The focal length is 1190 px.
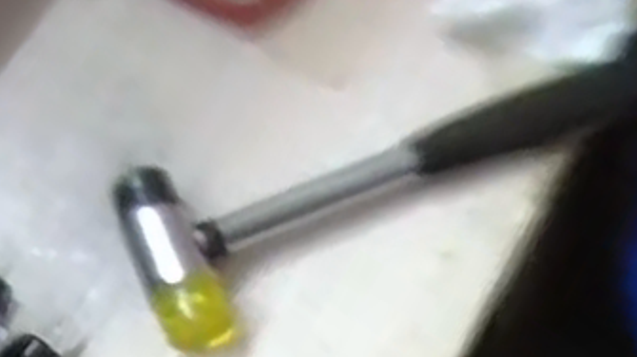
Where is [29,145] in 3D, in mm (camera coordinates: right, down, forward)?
(-107, -12, 437)

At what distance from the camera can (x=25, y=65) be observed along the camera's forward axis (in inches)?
17.74

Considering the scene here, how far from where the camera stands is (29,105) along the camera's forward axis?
1.456 ft

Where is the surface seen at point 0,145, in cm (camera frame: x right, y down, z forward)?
(-11.8, -1.2, 43.7)

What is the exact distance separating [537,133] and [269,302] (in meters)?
0.116

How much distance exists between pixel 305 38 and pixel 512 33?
0.260ft

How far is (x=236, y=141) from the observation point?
44.3 cm

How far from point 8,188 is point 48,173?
0.015 meters

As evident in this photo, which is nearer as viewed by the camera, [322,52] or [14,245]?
[14,245]

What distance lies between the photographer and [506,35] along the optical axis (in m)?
0.455

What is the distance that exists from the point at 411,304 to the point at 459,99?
0.300 ft

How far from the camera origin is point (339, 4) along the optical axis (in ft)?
1.544

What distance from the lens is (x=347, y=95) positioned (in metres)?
0.454

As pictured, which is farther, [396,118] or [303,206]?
[396,118]

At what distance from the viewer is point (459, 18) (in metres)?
0.458

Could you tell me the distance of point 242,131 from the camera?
1.460 feet

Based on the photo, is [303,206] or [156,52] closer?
[303,206]

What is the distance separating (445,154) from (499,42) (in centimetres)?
6.0

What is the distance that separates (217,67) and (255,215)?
0.075m

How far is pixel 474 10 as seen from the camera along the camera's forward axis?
0.457m

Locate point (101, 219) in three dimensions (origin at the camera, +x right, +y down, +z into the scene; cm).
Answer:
(-7.7, 1.5, 41.9)
